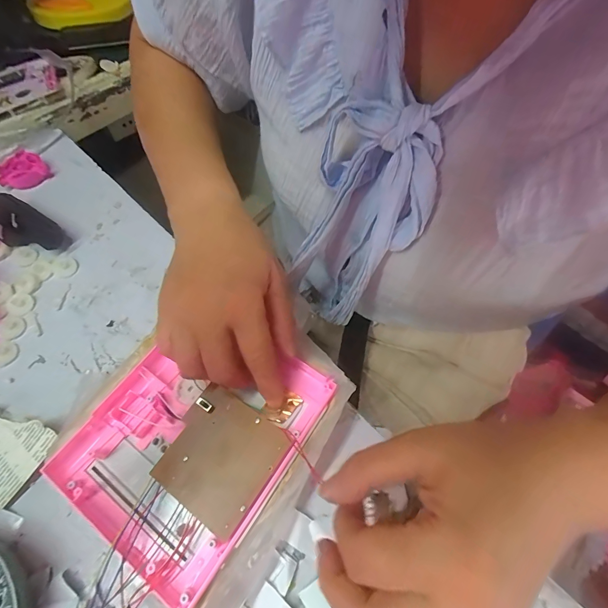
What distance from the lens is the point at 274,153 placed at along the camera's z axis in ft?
0.91

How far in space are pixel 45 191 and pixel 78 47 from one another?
334 millimetres

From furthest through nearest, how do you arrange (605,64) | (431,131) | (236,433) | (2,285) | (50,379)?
1. (2,285)
2. (50,379)
3. (236,433)
4. (431,131)
5. (605,64)

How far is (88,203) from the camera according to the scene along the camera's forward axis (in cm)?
40.0

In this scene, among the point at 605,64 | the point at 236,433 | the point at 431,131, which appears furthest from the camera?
the point at 236,433

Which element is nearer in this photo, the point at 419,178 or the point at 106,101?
the point at 419,178

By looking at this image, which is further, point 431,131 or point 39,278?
point 39,278

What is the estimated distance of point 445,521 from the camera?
14.9 cm

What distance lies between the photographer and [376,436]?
285 mm

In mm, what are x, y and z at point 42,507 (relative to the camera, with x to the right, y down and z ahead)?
(-195, 151, 260)

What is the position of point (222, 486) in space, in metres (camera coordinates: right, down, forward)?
(-0.054, 0.120, 0.234)

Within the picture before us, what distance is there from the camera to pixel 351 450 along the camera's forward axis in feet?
0.92

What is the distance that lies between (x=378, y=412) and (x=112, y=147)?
2.721 ft

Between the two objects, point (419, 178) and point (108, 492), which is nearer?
point (419, 178)

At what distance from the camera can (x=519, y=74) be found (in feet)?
0.52

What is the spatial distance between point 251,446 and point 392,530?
0.12 metres

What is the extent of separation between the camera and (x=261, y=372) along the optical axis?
23.7 centimetres

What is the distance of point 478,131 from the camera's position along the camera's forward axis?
0.598 ft

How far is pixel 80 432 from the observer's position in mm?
245

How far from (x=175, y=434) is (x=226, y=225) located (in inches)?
6.09

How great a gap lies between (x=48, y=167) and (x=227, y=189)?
318mm

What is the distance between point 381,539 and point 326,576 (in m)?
0.05

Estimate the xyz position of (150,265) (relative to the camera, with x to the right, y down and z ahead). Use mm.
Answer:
(-160, -40, 364)
